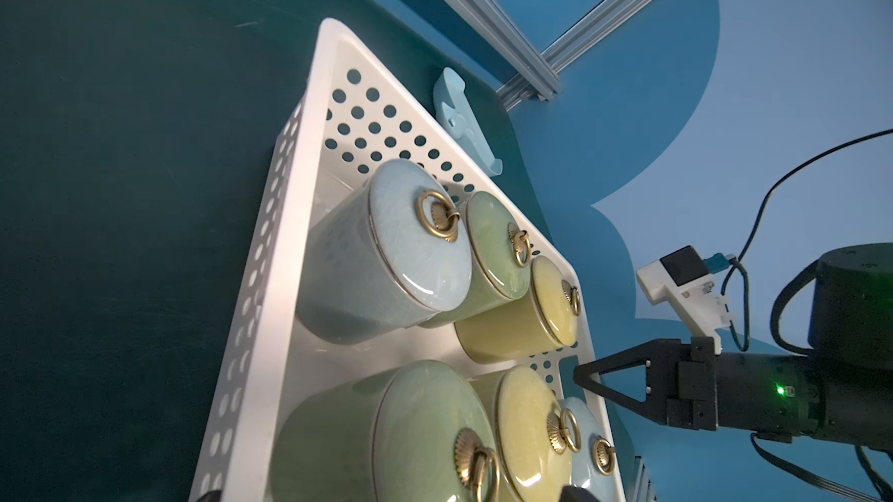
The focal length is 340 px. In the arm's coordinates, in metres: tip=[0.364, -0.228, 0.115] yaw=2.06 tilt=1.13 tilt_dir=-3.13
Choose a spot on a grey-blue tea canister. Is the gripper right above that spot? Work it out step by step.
Grey-blue tea canister: pixel (386, 274)
Going straight down, the gripper lands at: (248, 489)
Offset right in the image ≈ 0.010 m
Offset up in the image ≈ 0.078 m
Image right, in the arm's axes = (cos(yaw), sin(yaw)) = (cos(2.06), sin(2.06)) = (-0.470, 0.883)
Image up, in the arm's axes = (-sin(yaw), cos(yaw)) = (-0.883, -0.470)
Move = offset right × image right + offset up × image up = 0.010 × (-0.470, 0.883) + 0.078 × (-0.883, -0.470) = (-0.074, -0.028) m
New position = tip + move = (0.364, -0.228) + (-0.074, -0.028) = (0.290, -0.256) m
Distance to move = √((-0.074)² + (-0.028)²) = 0.079 m
Lined up (within 0.02 m)? 0.079 ≥ 0.02, so no
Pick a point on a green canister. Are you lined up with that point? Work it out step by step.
Green canister: pixel (403, 493)
Going straight down, the gripper lands at: (248, 489)
Offset right in the image ≈ 0.017 m
Offset up in the image ≈ -0.001 m
Image right, in the arm's axes = (cos(yaw), sin(yaw)) = (cos(2.06), sin(2.06)) = (-0.470, 0.883)
Image up, in the arm's axes = (-sin(yaw), cos(yaw)) = (-0.883, -0.470)
Move = offset right × image right + offset up × image up = 0.017 × (-0.470, 0.883) + (-0.001) × (-0.883, -0.470) = (-0.007, 0.015) m
New position = tip + move = (0.364, -0.228) + (-0.007, 0.015) = (0.357, -0.213) m
Distance to move = √((-0.007)² + 0.015²) = 0.017 m
Lined up (within 0.02 m)? 0.017 < 0.02, so yes
